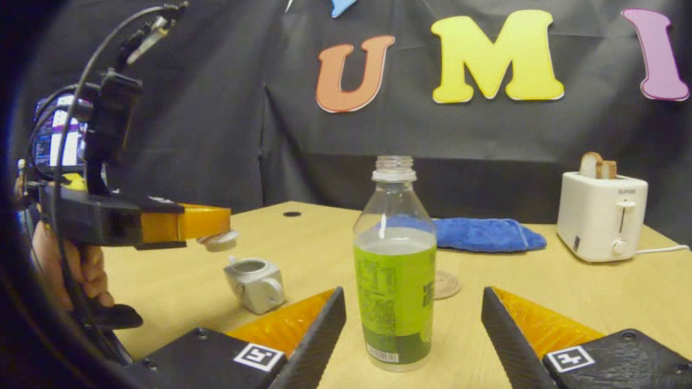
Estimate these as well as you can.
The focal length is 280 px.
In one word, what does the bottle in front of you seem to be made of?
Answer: Plastic
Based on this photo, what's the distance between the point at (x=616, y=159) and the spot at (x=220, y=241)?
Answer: 29.6 inches.
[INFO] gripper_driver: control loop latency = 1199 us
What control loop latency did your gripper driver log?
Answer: The gripper driver logged a control loop latency of 1199 us.
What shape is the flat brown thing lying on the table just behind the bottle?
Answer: It looks round, like a flat disc.
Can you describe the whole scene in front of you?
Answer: A light wooden table holds a clear bottle with a green label, a small grey vessel, a folded blue cloth and a white toaster with bread in it. On the left, a hand holds another gripper with orange fingers and a pale object at its tip. Behind the table, colourful cut-out letters hang on a dark cloth backdrop.
